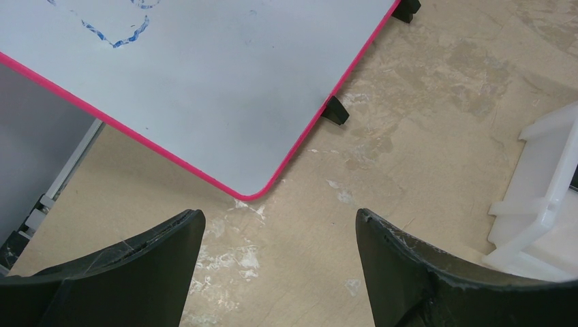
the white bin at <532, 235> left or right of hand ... right
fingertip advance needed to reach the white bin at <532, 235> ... 0.03 meters
